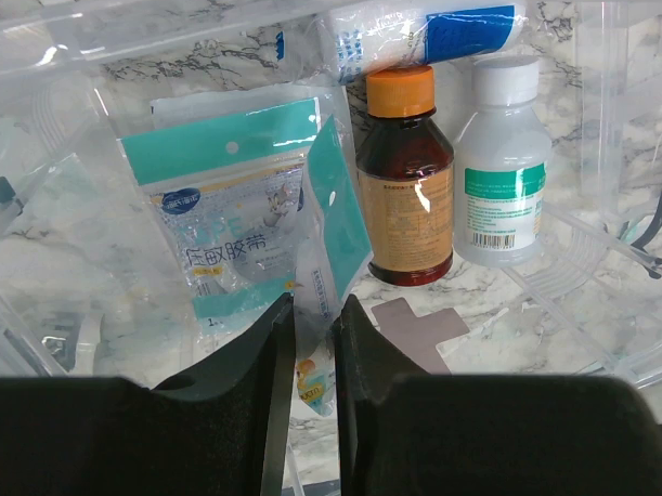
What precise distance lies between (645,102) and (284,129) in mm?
229

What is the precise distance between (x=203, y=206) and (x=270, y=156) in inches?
1.32

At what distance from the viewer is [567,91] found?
0.768ft

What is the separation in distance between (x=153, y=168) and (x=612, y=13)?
0.791ft

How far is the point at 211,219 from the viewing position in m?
0.175

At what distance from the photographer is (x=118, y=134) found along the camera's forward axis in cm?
18.2

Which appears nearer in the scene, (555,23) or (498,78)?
(498,78)

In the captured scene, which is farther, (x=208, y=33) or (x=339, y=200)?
(x=208, y=33)

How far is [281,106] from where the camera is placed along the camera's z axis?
16.8 centimetres

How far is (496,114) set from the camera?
189mm

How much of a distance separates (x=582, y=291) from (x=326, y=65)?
10.66 inches

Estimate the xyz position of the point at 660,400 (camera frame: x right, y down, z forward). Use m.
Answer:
(0.357, 0.165, 0.450)

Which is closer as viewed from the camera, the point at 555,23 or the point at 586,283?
the point at 555,23

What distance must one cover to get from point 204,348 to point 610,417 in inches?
9.54

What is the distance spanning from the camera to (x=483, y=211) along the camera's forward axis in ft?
0.682

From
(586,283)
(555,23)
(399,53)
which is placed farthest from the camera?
(586,283)

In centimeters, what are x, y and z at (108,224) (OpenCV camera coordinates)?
(-10.4, -1.1, 19.9)

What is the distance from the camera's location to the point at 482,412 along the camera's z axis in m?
0.032

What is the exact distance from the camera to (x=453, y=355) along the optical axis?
1.038 ft

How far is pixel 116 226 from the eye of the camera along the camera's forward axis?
7.92 inches

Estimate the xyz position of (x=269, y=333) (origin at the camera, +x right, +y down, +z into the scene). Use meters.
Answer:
(-0.015, 0.021, 0.103)

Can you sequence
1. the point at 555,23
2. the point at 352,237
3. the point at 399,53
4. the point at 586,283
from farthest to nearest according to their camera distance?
the point at 586,283 > the point at 555,23 > the point at 399,53 > the point at 352,237

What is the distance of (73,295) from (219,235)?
0.301ft
